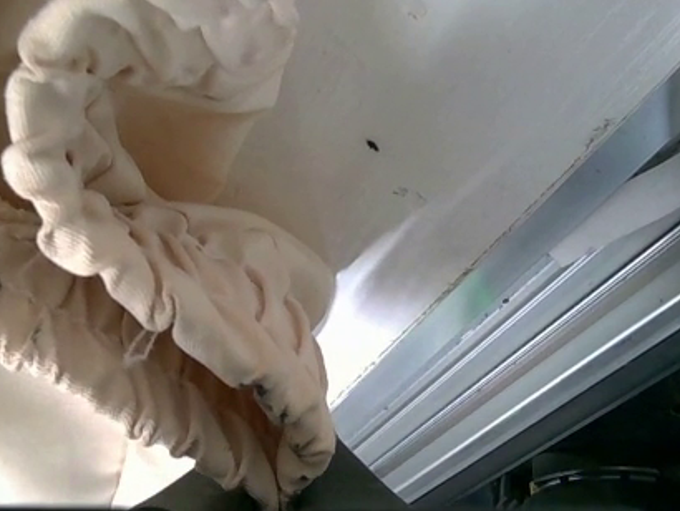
distance from camera to pixel (324, 221)? -> 15.3 centimetres
Find the depth of pixel (50, 403). -> 16.6 centimetres
Point to any gathered waistband. -> (174, 314)
